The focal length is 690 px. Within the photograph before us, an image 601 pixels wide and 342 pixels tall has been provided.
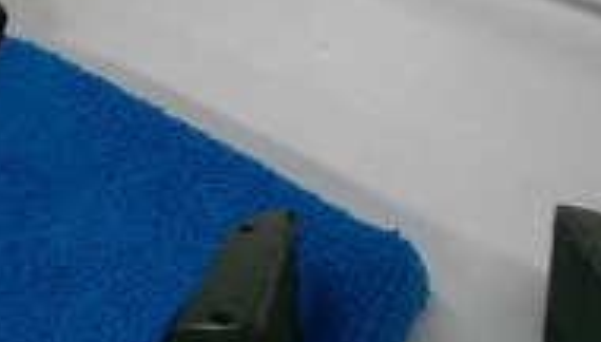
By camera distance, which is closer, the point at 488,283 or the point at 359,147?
the point at 488,283

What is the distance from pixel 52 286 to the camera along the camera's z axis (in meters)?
0.124

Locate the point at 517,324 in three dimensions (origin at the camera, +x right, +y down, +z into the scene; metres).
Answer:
(0.038, 0.026, 0.114)

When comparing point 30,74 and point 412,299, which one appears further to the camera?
point 30,74

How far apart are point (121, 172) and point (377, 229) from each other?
60mm

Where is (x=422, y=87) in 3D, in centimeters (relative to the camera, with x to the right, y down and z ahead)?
(2.7, -1.8, 14.9)

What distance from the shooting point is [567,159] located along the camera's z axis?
0.421 ft

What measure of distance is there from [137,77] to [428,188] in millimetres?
84

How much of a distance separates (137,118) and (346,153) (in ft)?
0.145

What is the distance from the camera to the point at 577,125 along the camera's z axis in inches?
5.20

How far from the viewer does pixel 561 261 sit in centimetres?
8.8

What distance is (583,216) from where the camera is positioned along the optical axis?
90 mm

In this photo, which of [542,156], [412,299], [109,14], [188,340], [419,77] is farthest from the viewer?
[109,14]

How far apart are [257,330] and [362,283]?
0.030 meters

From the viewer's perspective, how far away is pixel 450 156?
137mm

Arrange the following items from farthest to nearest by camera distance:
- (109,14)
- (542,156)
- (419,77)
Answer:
(109,14), (419,77), (542,156)

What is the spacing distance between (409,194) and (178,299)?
0.050 metres

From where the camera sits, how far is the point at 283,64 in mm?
166

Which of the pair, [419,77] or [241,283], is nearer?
[241,283]

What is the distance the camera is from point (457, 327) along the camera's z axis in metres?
0.117

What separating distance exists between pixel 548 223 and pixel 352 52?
6.3cm

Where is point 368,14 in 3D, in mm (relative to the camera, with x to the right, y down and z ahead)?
(17, -37, 166)

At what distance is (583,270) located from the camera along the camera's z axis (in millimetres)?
81
